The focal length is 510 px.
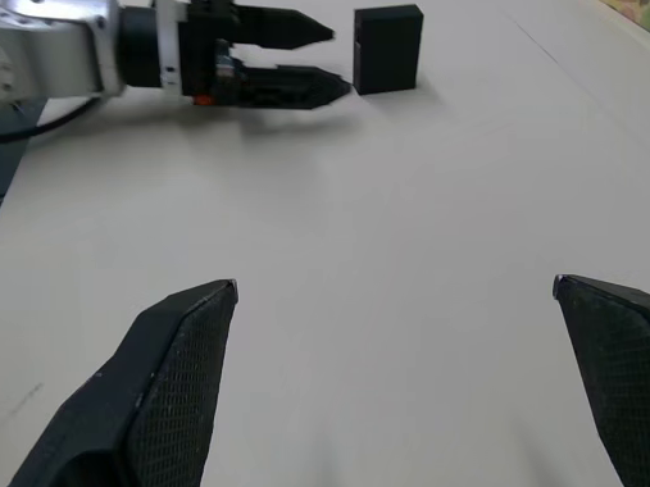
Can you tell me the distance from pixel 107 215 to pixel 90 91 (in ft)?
0.294

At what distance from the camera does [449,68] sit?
39.1 centimetres

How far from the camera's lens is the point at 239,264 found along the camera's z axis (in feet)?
0.827

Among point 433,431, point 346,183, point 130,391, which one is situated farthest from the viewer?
point 346,183

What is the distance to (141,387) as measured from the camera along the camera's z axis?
0.064 m

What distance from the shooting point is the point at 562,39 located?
427 millimetres

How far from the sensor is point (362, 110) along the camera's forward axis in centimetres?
35.1

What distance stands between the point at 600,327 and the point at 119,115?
13.40 inches

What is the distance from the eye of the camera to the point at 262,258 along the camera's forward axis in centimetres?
25.4

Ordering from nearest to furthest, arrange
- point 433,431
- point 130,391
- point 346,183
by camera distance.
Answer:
point 130,391, point 433,431, point 346,183

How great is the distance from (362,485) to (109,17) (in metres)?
0.286

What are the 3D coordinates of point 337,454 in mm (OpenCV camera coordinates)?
(5, 78, 185)

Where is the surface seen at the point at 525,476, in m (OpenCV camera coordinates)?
(0.070, 0.081, 0.172)

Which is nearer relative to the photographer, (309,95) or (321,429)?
(321,429)

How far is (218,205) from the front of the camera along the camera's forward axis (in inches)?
11.20

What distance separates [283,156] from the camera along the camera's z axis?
0.314m

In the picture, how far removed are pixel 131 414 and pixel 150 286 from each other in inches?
7.64

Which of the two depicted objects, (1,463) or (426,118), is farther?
(426,118)

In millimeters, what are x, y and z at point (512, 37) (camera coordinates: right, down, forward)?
(162, -178, 430)

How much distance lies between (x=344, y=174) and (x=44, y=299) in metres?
0.169

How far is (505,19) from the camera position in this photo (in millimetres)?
457

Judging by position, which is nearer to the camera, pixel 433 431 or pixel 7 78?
pixel 433 431

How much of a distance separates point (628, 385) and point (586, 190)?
0.781 ft
